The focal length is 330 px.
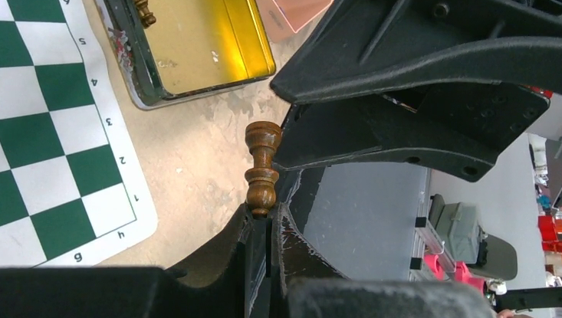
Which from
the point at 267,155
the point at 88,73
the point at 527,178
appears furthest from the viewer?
the point at 527,178

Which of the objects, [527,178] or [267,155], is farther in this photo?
[527,178]

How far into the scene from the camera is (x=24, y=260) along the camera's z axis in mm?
242

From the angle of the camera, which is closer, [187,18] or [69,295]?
[69,295]

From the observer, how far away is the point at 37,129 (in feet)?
0.846

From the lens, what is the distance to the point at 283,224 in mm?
113

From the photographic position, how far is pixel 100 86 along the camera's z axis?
299mm

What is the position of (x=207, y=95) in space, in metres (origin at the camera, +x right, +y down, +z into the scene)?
(-0.085, -0.074, 0.381)

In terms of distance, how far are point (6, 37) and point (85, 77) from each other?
58mm

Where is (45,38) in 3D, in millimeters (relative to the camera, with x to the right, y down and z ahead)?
(-194, -99, 270)

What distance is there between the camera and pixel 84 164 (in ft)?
0.922

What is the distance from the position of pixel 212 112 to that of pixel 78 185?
170mm

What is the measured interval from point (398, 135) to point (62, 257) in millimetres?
266

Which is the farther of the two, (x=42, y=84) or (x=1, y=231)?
(x=42, y=84)

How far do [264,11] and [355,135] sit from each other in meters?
0.357

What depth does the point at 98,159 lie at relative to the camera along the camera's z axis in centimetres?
29.0

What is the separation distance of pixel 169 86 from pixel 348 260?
0.415m

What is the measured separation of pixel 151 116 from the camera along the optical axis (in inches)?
13.22

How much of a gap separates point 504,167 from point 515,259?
0.911 metres

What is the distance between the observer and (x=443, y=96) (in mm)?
173

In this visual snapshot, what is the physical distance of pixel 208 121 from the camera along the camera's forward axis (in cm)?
39.1

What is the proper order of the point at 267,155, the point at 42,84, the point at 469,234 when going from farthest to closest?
the point at 469,234 > the point at 42,84 > the point at 267,155

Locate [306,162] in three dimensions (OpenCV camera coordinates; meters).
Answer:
(0.013, 0.002, 0.163)
